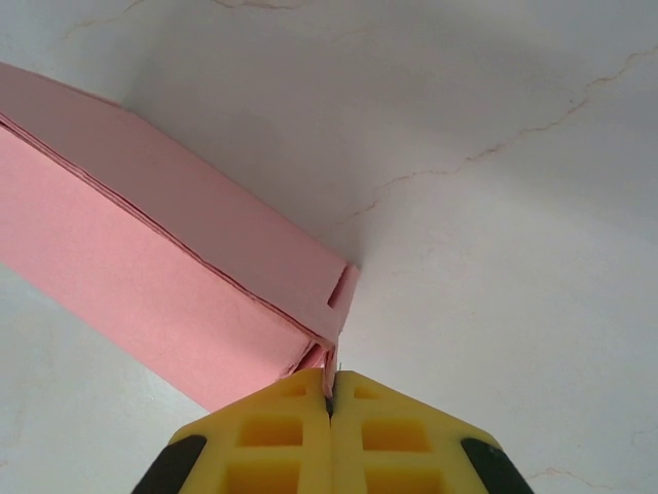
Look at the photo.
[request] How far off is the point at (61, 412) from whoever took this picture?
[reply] 24.1 cm.
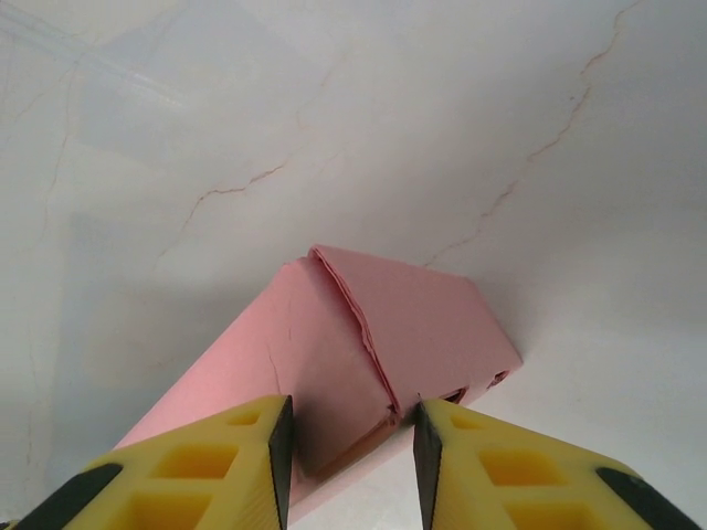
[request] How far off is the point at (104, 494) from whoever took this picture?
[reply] 5.7 cm.
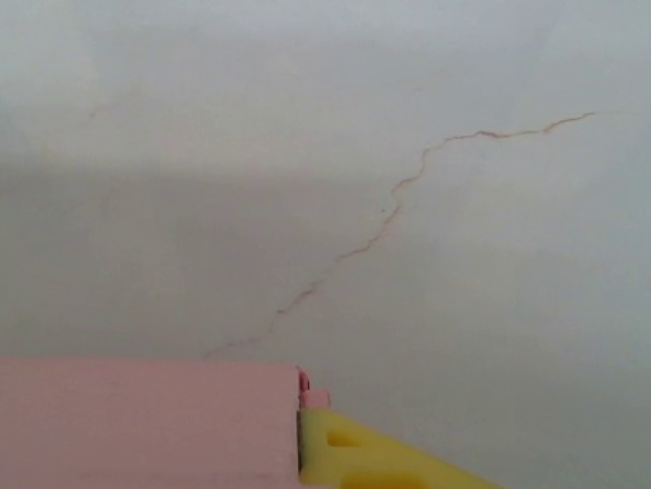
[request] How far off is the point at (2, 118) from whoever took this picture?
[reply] 21.8 cm.
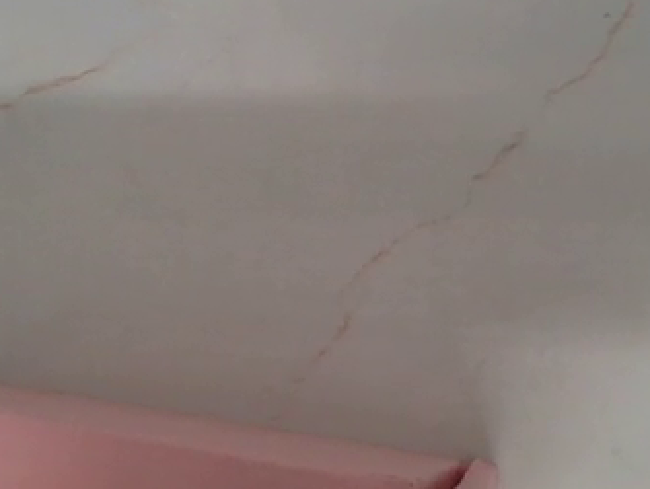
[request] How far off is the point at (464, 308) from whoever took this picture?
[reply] 19.5 cm.
